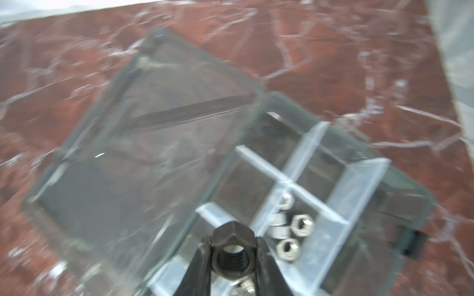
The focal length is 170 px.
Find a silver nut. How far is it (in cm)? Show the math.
Location: (302, 221)
Edge pixels: (290, 225), (313, 225)
Span in the image = 313 - 290 = 23 px
Real span ≈ 2.8 cm
Distance = focal length * real span / span in the image = 170 * 2.8 / 23 = 20.7 cm
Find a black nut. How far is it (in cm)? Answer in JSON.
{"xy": [232, 239], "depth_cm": 8.1}
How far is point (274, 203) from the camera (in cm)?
17.1
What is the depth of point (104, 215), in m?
0.229
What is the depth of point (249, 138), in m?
0.235
